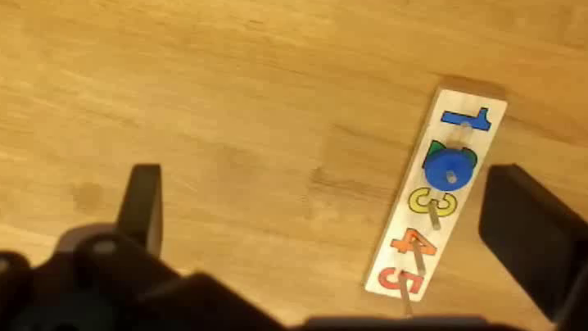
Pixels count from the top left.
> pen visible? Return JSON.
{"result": false}
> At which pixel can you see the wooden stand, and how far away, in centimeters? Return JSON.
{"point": [404, 218], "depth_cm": 55.9}
